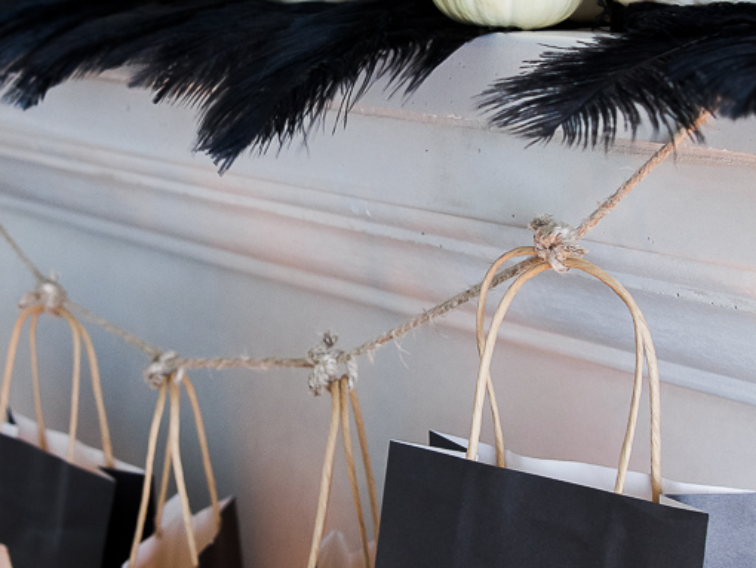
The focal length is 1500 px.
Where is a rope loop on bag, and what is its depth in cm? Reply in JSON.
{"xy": [641, 362], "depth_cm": 59.5}
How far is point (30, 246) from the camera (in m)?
1.078
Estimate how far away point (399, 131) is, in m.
0.690
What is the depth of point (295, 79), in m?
0.641
